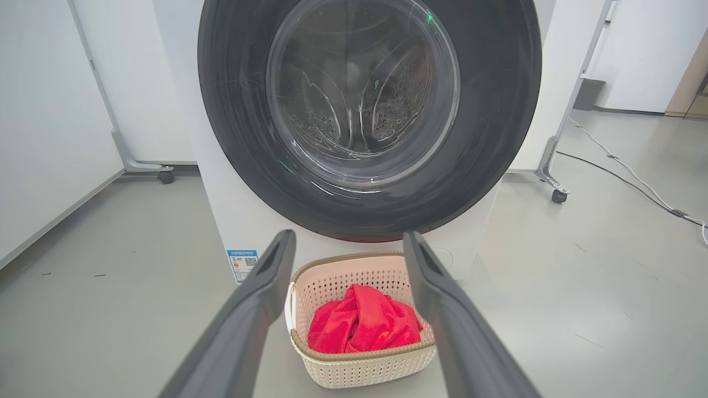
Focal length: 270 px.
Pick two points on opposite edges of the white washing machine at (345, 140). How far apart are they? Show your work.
True span ≈ 50.6 cm
Edges: (191, 140), (522, 140)
Span in the image = 522 - 191 = 331 px
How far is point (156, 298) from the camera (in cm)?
61.5
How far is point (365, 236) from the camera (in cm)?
46.6
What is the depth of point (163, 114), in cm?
94.8
